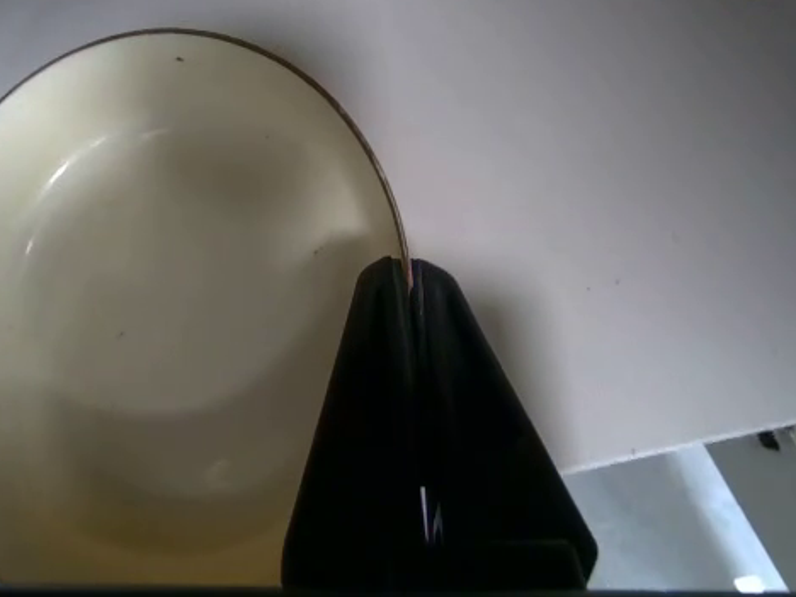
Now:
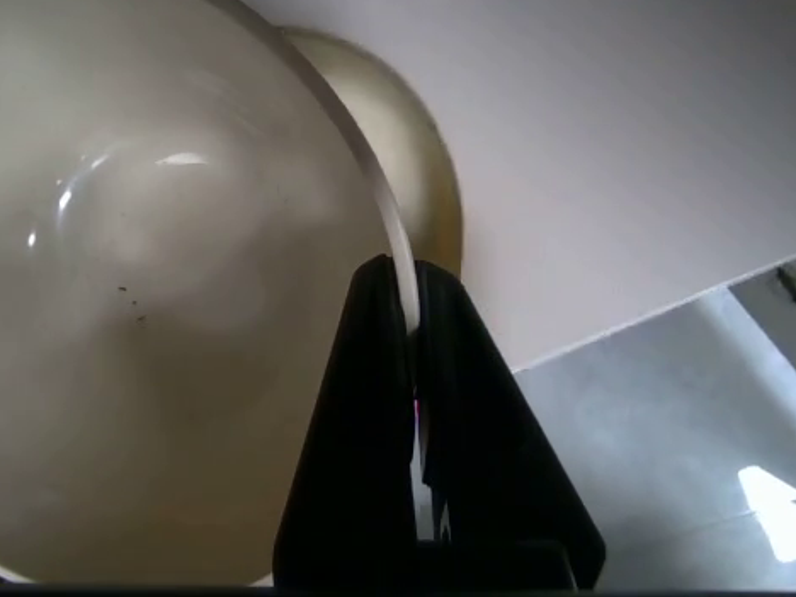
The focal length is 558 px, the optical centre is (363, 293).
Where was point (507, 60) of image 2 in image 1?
[502, 104]
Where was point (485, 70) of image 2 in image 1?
[473, 111]
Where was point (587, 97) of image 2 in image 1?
[593, 167]
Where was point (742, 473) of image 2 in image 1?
out of view
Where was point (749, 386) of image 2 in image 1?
[685, 518]
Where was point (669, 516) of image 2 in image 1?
out of view
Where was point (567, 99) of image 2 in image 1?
[568, 164]
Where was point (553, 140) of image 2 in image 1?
[544, 211]
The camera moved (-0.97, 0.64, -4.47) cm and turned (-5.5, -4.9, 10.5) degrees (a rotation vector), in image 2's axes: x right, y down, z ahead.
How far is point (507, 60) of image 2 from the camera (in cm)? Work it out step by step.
Same point in image 1: (502, 104)
Lens distortion: small
With the camera's turn undone = (502, 104) rotated by (5.5, 4.9, -10.5) degrees = (516, 8)
Parallax in y = 8 - 60 = -52 px
Pixels from centre = 8 - 293 = -285 px
Depth = (focal length × move down - pixels from centre × move ahead) / parallax = (558 × 0.64 - (-285) × (-4.47)) / (-52) = (357.12 - 1273.95) / (-52) = -916.83 / (-52) = 17.6 cm
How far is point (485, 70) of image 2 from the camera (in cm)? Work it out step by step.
Same point in image 1: (473, 111)
Lens distortion: small
With the camera's turn undone = (473, 111) rotated by (5.5, 4.9, -10.5) degrees = (486, 23)
Parallax in y = 23 - 70 = -47 px
Pixels from centre = 23 - 293 = -270 px
Depth = (focal length × move down - pixels from centre × move ahead) / parallax = (558 × 0.64 - (-270) × (-4.47)) / (-47) = (357.12 - 1206.9) / (-47) = -849.78 / (-47) = 18.1 cm
